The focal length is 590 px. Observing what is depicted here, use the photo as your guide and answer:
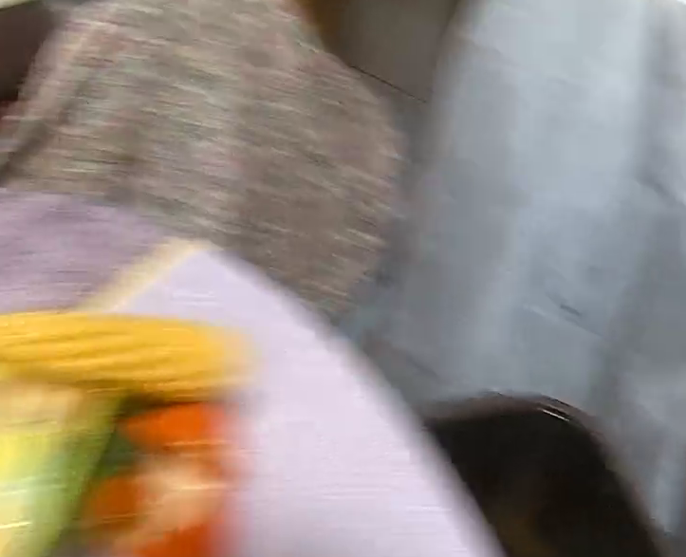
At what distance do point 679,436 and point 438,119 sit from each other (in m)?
0.46

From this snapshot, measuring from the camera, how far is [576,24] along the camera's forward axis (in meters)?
0.52

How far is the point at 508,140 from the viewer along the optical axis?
594mm

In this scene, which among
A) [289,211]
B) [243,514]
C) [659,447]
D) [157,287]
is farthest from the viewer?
[289,211]

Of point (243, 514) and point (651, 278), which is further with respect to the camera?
point (651, 278)

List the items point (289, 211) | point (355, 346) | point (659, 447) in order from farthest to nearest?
point (355, 346), point (289, 211), point (659, 447)

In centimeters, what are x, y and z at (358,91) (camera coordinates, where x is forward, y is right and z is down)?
(88.7, 2.4, -29.7)

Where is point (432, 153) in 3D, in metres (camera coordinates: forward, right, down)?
(0.720, 0.110, -0.161)

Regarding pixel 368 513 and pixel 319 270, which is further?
pixel 319 270

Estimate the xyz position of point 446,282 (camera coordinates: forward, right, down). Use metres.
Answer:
(0.707, 0.125, 0.002)

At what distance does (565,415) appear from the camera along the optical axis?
0.48 meters

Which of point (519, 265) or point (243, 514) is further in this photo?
point (519, 265)

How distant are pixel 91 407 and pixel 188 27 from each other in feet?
2.02

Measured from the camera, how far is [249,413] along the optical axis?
233 millimetres

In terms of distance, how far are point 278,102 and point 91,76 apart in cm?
25.4

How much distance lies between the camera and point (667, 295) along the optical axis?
459mm

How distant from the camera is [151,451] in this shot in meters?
0.18

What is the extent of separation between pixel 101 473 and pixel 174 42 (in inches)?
24.47

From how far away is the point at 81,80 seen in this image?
61.6cm

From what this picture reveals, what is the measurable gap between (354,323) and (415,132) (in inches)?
14.76

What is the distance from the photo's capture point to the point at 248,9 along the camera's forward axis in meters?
0.69

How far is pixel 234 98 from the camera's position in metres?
0.73

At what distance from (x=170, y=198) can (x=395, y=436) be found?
605 mm
